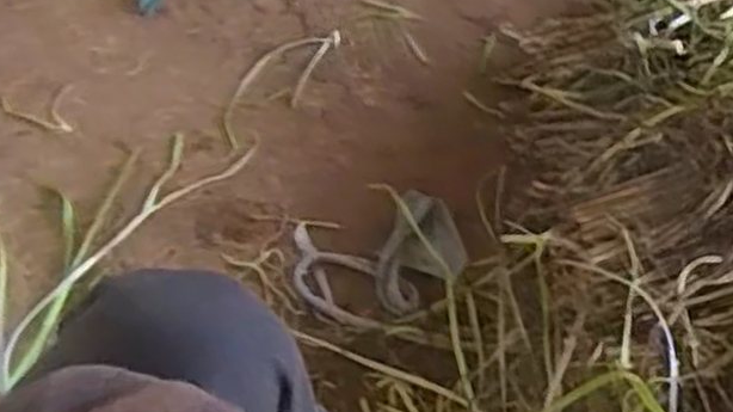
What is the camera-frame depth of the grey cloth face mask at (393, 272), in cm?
93.5
